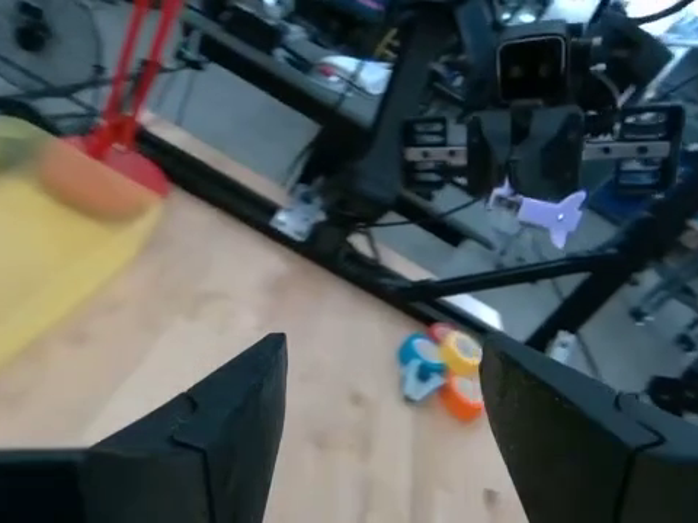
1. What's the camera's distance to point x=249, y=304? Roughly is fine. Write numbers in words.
Fifty-five centimetres.
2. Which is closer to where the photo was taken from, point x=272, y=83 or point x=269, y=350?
Point x=269, y=350.
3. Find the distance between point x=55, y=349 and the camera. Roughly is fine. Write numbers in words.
Thirty-eight centimetres.
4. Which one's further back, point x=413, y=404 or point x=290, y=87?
Point x=290, y=87.
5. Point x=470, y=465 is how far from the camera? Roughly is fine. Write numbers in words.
Fifty-three centimetres.
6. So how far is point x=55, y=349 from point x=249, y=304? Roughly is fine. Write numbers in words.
Twenty-one centimetres.
